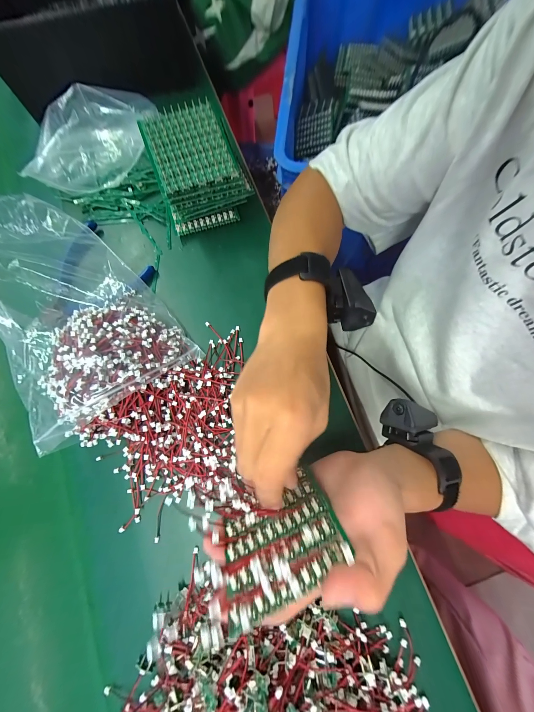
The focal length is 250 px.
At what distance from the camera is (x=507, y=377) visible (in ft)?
0.749

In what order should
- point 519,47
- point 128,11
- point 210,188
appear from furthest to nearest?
1. point 128,11
2. point 210,188
3. point 519,47

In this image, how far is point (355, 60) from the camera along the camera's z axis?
0.647 metres

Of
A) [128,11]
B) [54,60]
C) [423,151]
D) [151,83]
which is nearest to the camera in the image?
[423,151]

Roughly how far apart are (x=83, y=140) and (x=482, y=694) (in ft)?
3.319

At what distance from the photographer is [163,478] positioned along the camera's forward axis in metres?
0.255

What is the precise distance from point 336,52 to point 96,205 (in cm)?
74.0

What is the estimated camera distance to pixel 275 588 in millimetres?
146

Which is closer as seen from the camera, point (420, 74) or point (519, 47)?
point (519, 47)

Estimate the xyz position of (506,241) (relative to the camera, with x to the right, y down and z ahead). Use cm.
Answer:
(18.9, -9.0, 19.6)

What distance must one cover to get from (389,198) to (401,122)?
2.22 inches

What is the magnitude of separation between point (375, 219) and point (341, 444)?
25.7 cm

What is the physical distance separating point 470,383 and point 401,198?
208 mm

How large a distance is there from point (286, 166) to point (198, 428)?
16.37 inches

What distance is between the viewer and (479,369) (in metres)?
0.255

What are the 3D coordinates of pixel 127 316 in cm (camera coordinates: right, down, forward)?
(-14.3, -4.0, 25.4)

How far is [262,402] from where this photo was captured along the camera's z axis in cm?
15.3

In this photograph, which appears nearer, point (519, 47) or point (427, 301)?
point (519, 47)

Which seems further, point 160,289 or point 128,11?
point 128,11

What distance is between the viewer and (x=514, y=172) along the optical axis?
193 millimetres

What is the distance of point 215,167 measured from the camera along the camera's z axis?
10.18 inches

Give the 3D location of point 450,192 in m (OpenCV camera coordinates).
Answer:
(0.162, -0.145, 0.219)

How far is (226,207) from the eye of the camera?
302 millimetres
